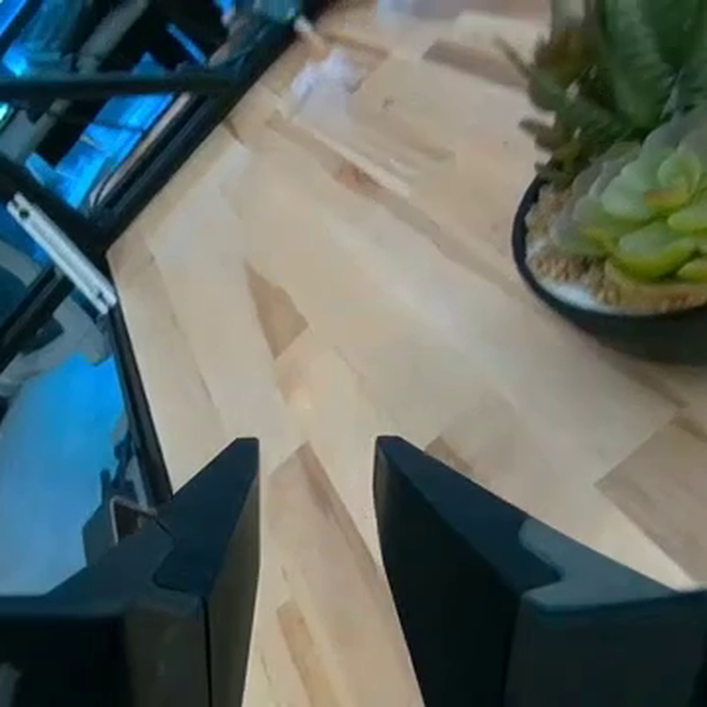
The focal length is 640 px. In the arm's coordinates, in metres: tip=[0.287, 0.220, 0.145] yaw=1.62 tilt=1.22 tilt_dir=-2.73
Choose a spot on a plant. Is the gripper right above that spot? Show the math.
Plant: pixel (690, 209)
Going straight down, the gripper lands at: (648, 655)
Gap right in the image ≈ 0.070 m
Gap up in the image ≈ 0.092 m
Image right, in the arm's axes = (cos(yaw), sin(yaw)) = (cos(1.62), sin(1.62)) = (-0.049, 0.999)
Image up, in the arm's axes = (-sin(yaw), cos(yaw)) = (-0.999, -0.049)
Move = gap right × image right + gap up × image up = 0.070 × (-0.049, 0.999) + 0.092 × (-0.999, -0.049) = (-0.095, 0.065) m
Goal = tip + move = (0.287, 0.220) + (-0.095, 0.065) = (0.192, 0.285) m
Distance to move = √((-0.095)² + 0.065²) = 0.115 m
Lined up (within 0.02 m)? 0.115 ≥ 0.02, so no
